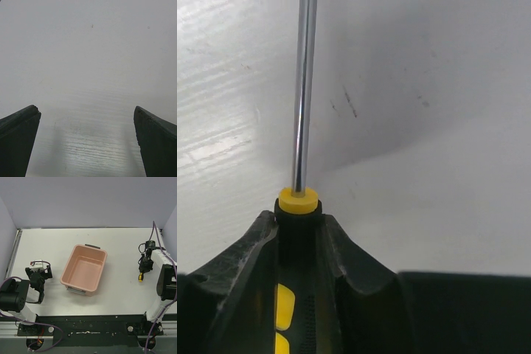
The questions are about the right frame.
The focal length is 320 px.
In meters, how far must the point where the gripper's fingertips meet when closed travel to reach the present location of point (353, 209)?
0.05

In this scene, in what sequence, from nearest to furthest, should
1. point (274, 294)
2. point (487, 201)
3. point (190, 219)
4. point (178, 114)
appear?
point (274, 294) → point (178, 114) → point (190, 219) → point (487, 201)

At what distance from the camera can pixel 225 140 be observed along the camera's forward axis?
15.6cm

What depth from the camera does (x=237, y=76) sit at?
14.0 cm

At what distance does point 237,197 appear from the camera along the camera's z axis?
0.17 meters

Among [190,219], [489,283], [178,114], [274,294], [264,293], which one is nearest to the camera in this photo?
[489,283]

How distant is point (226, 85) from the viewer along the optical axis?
0.14 m

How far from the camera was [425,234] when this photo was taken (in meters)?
0.21

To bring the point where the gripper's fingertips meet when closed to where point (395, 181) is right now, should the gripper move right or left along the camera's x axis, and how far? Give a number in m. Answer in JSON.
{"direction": "right", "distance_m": 0.049}

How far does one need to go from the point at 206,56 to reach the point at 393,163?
0.359ft

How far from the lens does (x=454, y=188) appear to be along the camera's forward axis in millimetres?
197

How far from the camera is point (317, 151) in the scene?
0.553 ft

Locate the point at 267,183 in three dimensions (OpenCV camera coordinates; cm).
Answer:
(-4.9, 0.4, 17.3)

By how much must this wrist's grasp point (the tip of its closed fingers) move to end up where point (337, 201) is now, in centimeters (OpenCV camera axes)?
(1.6, -0.3, 4.1)

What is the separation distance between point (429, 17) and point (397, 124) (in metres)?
0.05

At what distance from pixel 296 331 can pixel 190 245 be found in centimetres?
9.7

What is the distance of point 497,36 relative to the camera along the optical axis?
0.15 metres

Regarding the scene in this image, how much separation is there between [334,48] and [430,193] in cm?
10.1

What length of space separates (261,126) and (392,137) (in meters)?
0.07

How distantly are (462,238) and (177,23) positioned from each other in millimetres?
202

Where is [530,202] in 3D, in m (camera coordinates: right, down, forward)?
(0.106, 0.016, 0.212)

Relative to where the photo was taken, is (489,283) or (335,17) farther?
(335,17)

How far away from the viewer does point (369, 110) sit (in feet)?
0.53

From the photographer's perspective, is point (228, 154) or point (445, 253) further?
point (445, 253)

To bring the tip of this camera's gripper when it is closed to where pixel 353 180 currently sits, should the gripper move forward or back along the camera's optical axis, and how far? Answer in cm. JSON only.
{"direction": "forward", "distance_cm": 3.5}

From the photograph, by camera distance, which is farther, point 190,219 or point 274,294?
point 190,219

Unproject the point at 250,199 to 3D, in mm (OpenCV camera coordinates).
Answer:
(-60, 13, 177)
